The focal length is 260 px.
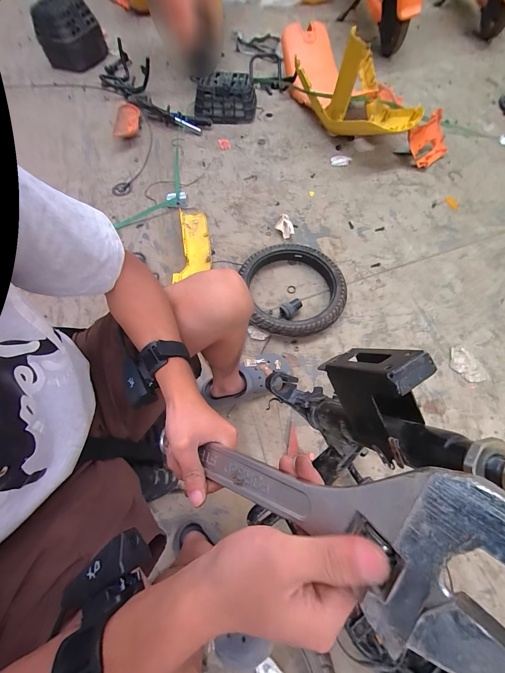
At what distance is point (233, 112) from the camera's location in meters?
1.198

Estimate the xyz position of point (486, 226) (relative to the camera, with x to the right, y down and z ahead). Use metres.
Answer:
(0.924, -0.434, 1.044)

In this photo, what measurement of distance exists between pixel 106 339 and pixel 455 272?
45.16 inches

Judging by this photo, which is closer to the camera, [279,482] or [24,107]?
[279,482]

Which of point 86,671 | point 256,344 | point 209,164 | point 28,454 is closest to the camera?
point 86,671

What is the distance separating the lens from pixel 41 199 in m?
0.257

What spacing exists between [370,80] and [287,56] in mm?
408

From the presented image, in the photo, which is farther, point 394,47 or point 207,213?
point 394,47

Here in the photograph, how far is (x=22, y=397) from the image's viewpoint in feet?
0.867

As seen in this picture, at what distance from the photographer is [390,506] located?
0.152m

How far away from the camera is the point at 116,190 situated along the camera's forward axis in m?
1.095

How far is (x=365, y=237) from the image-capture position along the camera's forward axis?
1014 millimetres

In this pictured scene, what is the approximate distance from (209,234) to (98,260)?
0.758 metres

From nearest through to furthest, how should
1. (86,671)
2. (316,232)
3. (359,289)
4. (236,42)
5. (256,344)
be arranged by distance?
(86,671)
(256,344)
(359,289)
(316,232)
(236,42)

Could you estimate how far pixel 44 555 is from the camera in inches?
11.37

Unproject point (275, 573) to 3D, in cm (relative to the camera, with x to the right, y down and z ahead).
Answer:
(1.3, 13.7, 15.3)

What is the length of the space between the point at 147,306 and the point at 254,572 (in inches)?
11.86

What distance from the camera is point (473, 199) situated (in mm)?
1090

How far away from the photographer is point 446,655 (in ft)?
0.397

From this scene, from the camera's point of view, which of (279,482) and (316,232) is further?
(316,232)

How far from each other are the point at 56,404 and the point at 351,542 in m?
0.337

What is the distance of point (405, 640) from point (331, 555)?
0.044 m

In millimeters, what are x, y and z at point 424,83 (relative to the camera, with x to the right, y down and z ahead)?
(916, -1351, 1407)
